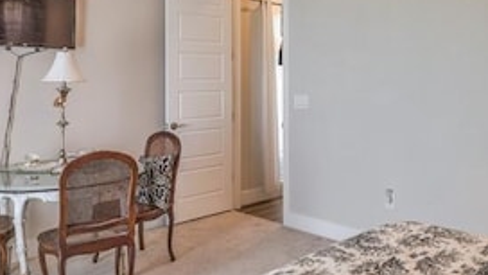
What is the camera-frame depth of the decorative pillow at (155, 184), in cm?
339.1
